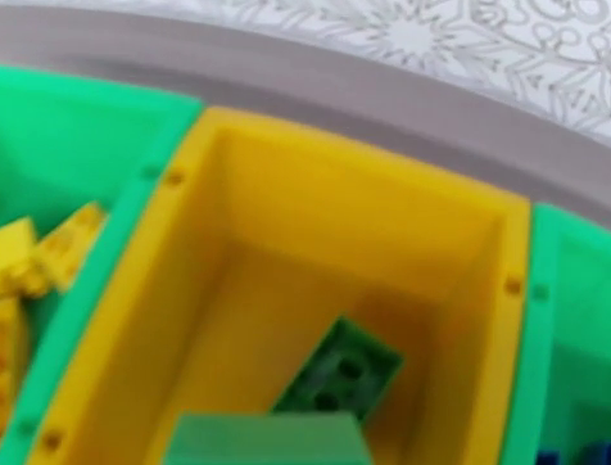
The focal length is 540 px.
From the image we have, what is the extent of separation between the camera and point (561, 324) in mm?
214

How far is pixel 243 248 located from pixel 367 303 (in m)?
0.060

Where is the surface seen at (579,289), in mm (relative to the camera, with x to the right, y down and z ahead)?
(108, 20, 189)

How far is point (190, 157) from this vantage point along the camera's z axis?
0.171m

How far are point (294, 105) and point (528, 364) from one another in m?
0.194

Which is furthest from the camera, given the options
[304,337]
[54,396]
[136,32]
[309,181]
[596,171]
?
[136,32]

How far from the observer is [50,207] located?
9.63 inches

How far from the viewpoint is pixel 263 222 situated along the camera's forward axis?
0.223 meters

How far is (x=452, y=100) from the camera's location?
0.997 feet

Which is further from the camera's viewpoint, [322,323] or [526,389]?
[322,323]

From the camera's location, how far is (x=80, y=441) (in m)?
0.131

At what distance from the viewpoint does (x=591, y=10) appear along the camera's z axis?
0.255 metres

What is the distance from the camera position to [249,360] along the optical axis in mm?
217

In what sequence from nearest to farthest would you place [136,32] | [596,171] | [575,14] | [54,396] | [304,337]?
[54,396]
[304,337]
[575,14]
[596,171]
[136,32]

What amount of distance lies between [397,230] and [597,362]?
0.419ft

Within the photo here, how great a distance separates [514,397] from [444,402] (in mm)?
37

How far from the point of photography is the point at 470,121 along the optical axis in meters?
0.297

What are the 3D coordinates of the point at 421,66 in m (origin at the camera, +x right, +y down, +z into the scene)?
(0.077, -0.111, 0.338)

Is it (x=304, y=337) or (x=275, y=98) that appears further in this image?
(x=275, y=98)

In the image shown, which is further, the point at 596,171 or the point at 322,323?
the point at 596,171

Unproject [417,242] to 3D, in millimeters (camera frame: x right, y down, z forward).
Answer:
(42, 3, 200)

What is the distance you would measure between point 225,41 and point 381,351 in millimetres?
214

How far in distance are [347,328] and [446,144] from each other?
13.4 cm
